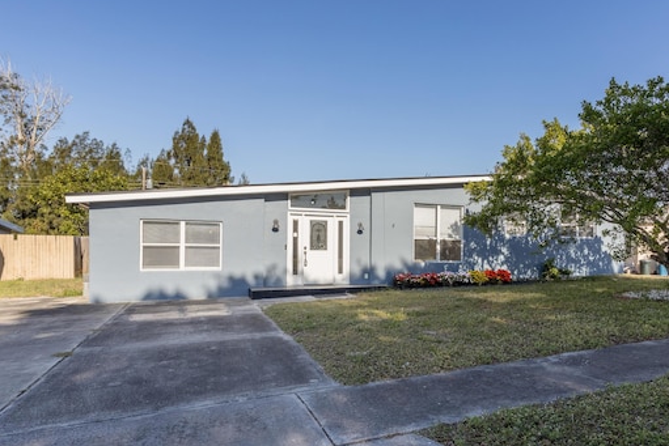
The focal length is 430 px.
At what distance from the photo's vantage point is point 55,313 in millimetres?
9069

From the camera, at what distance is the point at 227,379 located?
447 cm

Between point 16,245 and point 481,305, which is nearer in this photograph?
point 481,305

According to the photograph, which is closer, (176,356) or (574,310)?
(176,356)

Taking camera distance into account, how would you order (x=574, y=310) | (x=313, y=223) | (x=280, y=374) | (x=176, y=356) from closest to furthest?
(x=280, y=374), (x=176, y=356), (x=574, y=310), (x=313, y=223)

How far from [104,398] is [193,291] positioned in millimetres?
7195

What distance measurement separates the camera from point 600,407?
3.27 m

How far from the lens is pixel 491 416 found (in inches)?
127

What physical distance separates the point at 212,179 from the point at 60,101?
10490mm

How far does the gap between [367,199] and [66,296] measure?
334 inches

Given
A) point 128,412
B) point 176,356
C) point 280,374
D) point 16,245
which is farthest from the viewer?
point 16,245

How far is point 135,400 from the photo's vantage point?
3938mm

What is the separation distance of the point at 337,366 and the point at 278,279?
7093mm

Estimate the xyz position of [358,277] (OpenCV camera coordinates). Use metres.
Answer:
(0.70, 1.58, 12.15)

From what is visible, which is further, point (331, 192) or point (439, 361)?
point (331, 192)

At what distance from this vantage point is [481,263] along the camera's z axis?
13.1 m

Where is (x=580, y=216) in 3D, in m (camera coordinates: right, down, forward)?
(5.65, -0.15, 9.35)

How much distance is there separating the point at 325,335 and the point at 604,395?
3.69m

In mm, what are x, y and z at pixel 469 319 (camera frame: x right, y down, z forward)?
(2287, 1636, 7013)

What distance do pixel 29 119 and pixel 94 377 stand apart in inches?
1199

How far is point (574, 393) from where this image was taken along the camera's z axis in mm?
3677

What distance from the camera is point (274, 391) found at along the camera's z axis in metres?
4.06

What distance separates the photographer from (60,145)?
99.5 ft
